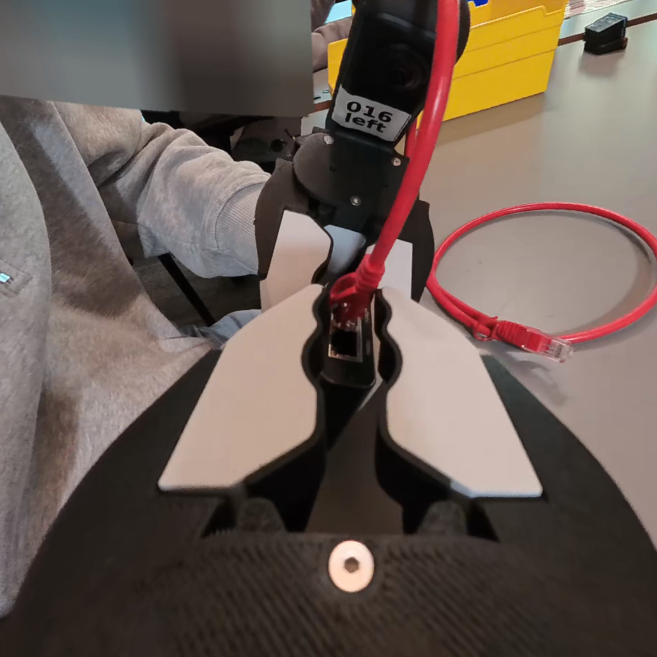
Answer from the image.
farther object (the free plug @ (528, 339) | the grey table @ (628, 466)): The free plug
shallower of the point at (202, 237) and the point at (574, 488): The point at (574, 488)
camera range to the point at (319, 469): 77 mm
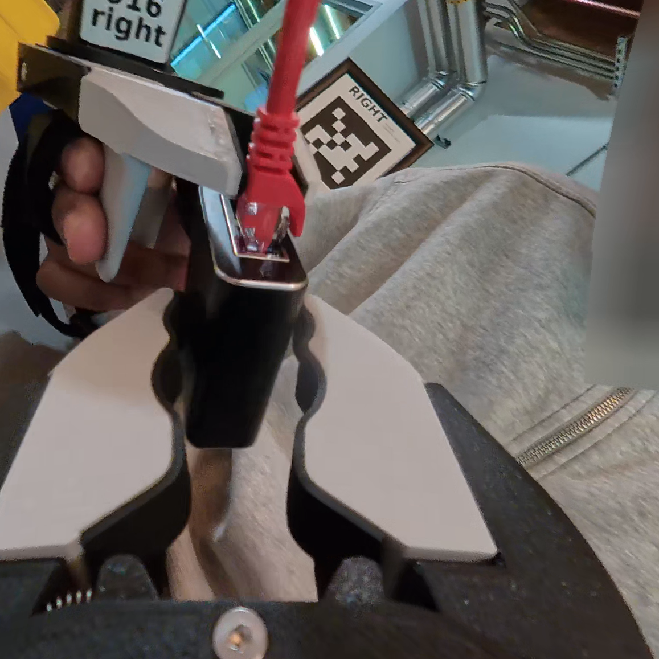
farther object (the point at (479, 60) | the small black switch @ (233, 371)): The point at (479, 60)
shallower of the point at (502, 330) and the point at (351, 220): The point at (502, 330)
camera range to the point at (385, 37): 3103 mm
